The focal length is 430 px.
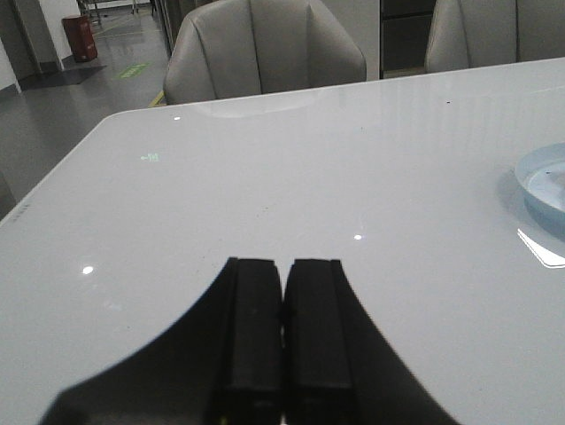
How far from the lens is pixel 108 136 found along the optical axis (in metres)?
0.757

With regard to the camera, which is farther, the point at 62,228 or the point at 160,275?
the point at 62,228

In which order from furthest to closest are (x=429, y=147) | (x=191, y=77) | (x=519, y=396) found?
(x=191, y=77) → (x=429, y=147) → (x=519, y=396)

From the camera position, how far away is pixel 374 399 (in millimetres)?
71

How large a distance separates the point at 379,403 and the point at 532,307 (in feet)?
0.988

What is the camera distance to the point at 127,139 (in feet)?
2.405

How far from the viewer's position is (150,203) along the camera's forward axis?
52.5 centimetres

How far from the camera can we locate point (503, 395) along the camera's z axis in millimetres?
265

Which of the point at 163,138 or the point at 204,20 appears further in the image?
the point at 204,20

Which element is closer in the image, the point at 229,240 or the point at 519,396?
the point at 519,396

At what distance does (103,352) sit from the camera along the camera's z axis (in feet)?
1.087

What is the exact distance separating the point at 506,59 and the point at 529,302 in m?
0.888

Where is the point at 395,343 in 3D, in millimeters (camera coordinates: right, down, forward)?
(78, 90, 306)

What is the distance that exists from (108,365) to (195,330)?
26.7cm

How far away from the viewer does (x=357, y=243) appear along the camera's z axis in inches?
16.11

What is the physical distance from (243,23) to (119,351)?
97.0cm

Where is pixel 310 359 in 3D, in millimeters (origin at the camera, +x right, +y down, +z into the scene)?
(5, 26, 79)

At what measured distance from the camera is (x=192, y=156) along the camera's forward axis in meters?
0.638

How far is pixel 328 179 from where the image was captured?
1.723 feet

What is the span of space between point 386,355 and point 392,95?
757mm

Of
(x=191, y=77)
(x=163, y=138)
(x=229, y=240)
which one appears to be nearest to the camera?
(x=229, y=240)

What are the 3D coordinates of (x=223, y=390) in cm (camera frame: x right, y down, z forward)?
(-1.0, 2.9, 7.3)
